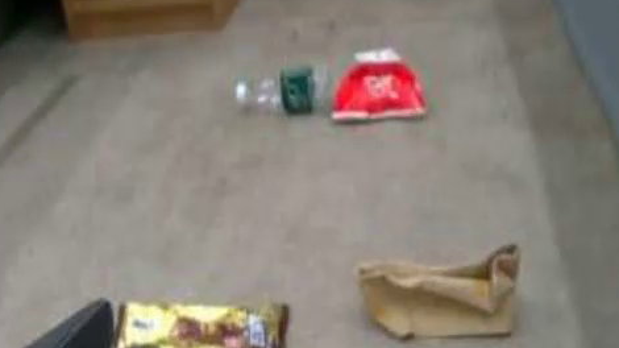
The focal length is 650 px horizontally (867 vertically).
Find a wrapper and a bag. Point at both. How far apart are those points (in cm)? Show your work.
Wrapper: at (203, 328), depth: about 76.8 cm
Bag: at (441, 295), depth: about 73.2 cm
Difference in the image plane: about 27.6 cm
Depth difference = 76.8 - 73.2 = 3.6 cm
Straight-line distance = sqrt(difference in the image plane^2 + depth difference^2) = sqrt(27.6^2 + 3.6^2) = 27.8 cm
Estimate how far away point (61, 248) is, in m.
0.96
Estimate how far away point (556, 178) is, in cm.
96.0
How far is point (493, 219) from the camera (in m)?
0.90
